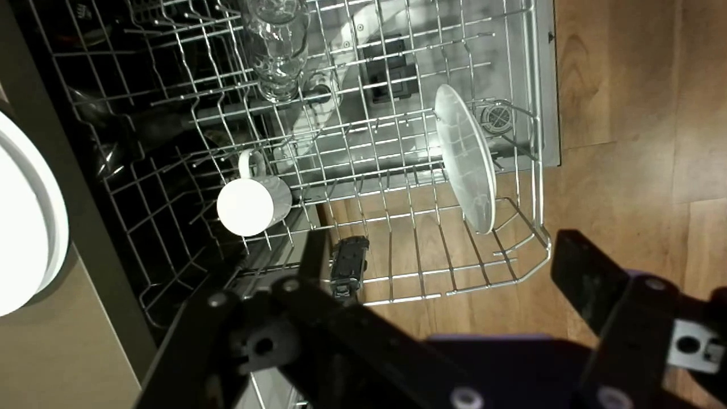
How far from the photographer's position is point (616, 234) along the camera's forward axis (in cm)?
128.3

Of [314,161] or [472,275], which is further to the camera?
[472,275]

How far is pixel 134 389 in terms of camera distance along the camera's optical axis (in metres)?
0.417

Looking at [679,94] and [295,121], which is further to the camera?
[679,94]

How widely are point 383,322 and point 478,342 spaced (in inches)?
0.91

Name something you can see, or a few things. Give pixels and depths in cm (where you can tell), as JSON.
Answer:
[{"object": "white plate", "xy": [466, 159], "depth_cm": 55.3}, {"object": "clear glass", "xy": [279, 50]}]

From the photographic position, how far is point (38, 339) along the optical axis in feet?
1.337

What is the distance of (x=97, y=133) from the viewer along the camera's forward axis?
1.706 ft

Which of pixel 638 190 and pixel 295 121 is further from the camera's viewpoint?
pixel 638 190

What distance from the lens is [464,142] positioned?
53.7 cm

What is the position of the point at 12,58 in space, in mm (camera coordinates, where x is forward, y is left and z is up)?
(332, 282, 117)

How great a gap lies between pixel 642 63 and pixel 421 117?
83.7 cm

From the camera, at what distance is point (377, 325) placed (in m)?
0.092

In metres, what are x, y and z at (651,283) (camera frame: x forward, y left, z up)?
(0.118, -0.081, -0.022)

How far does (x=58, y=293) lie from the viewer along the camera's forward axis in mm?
386

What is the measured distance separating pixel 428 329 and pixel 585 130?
32.05 inches

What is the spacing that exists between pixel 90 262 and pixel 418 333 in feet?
4.094

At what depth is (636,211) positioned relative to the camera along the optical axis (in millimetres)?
1251
